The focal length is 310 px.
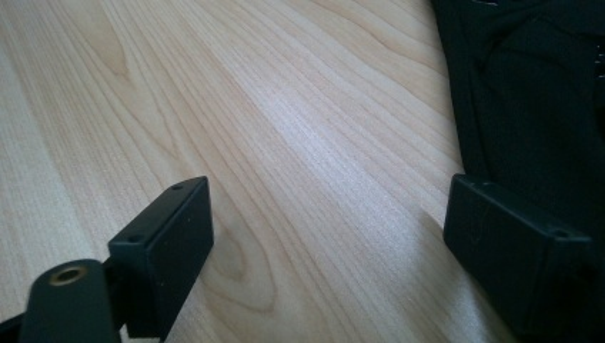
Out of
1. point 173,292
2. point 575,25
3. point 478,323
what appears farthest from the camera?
point 575,25

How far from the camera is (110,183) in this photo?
111mm

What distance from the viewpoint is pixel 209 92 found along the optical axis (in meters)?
0.133

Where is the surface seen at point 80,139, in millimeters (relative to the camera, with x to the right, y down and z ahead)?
(-86, -12, 120)

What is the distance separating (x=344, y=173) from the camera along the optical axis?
0.114 metres

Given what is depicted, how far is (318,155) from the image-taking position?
0.387ft

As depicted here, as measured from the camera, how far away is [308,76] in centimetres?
13.8

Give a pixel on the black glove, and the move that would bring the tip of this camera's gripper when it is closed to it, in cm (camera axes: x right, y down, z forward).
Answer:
[528, 93], offset (7.5, -3.5, 0.2)

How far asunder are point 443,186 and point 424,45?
7.6 centimetres

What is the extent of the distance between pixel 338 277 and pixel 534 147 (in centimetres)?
8.0

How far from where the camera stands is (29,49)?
0.145 m

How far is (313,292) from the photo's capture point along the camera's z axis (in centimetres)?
9.4

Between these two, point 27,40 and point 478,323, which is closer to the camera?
point 478,323

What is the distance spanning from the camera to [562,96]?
111mm

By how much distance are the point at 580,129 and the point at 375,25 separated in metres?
0.097

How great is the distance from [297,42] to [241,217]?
9.1 centimetres

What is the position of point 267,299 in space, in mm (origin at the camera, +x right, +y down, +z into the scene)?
(-10, 38, 92)

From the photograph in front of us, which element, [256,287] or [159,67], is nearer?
[256,287]
